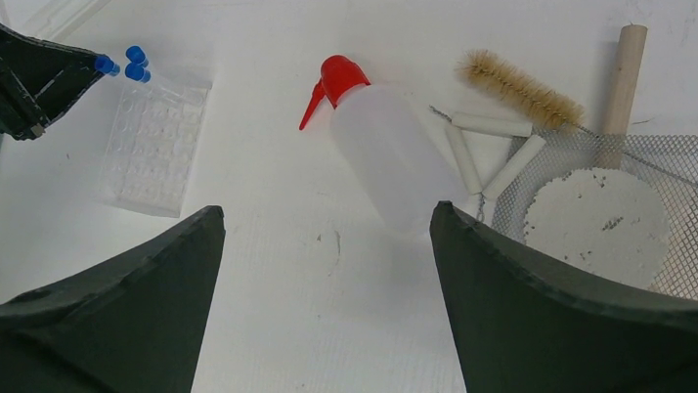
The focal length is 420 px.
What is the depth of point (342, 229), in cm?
33.7
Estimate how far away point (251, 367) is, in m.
0.34
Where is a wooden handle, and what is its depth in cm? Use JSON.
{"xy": [622, 70], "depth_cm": 26.8}
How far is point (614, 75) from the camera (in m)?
0.27
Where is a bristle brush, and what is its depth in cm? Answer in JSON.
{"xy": [518, 91], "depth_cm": 29.9}
